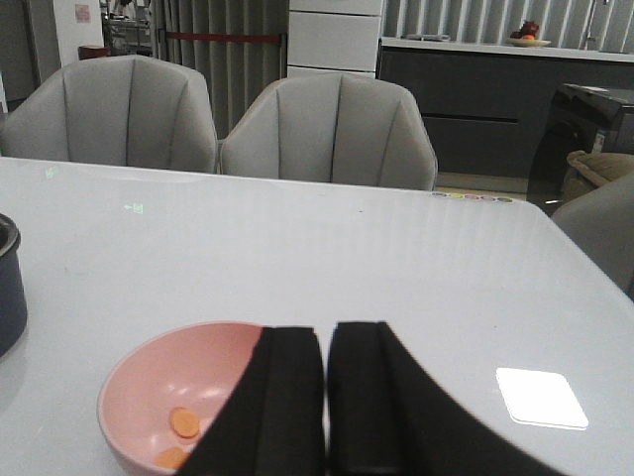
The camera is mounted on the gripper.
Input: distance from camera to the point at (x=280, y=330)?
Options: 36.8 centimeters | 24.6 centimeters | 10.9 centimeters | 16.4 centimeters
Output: 10.9 centimeters
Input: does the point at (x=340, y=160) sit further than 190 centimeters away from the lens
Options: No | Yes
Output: No
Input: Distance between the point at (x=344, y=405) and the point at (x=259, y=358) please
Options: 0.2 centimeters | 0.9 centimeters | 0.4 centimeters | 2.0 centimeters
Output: 2.0 centimeters
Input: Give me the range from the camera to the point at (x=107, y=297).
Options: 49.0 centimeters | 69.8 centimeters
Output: 49.0 centimeters
